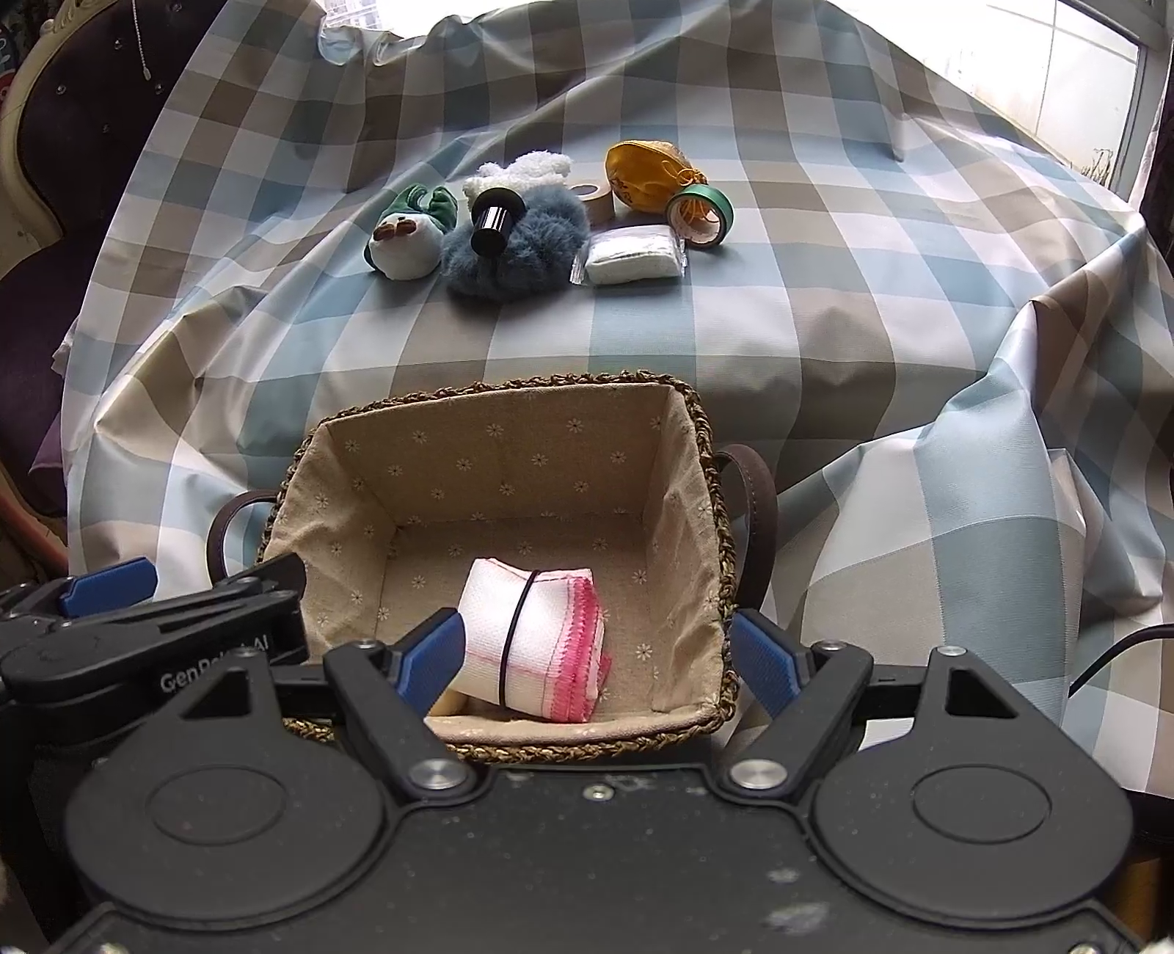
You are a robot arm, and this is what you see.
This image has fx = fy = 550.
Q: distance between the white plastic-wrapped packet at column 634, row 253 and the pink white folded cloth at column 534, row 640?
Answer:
24.0 cm
